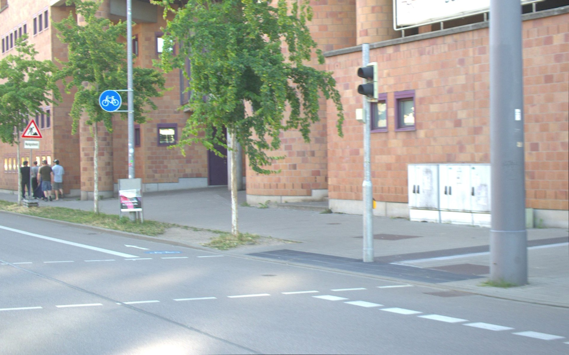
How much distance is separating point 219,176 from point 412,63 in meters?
20.8

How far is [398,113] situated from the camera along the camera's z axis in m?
26.1

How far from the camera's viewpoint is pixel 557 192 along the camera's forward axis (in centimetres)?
2110

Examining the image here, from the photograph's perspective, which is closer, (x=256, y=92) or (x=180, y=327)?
(x=180, y=327)

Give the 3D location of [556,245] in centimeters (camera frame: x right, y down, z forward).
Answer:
(505, 132, 1872)

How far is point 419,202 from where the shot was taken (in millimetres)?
24647

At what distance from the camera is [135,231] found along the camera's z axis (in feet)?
88.7

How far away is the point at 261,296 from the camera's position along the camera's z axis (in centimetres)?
1329

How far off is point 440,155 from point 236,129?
591 cm

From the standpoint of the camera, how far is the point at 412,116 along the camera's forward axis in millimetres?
26013

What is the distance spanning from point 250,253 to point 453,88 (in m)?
6.94

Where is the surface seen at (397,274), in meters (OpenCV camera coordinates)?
(1.77, 1.55, 15.60)

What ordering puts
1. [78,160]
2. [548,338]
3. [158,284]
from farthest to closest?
[78,160] > [158,284] > [548,338]

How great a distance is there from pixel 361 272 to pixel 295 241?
6.06 meters

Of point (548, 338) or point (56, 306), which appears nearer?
point (548, 338)

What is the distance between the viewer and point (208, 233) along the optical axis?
1011 inches

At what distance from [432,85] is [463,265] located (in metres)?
9.14

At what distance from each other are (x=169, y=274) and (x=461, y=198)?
8908mm

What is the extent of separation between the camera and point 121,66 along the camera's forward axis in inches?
1140

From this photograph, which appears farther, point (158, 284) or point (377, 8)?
point (377, 8)

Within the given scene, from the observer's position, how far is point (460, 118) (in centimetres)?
2387

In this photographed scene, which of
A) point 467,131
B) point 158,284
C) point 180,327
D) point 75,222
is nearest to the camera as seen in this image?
point 180,327

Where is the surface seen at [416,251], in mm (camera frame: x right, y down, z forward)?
(2522, 1461, 19159)
